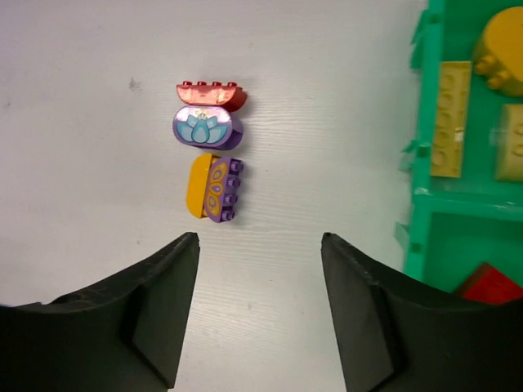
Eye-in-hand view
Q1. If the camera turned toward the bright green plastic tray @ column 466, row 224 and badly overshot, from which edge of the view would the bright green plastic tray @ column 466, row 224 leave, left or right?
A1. left

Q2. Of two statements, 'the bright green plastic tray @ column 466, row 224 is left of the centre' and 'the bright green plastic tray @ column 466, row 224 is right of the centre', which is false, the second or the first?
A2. the first

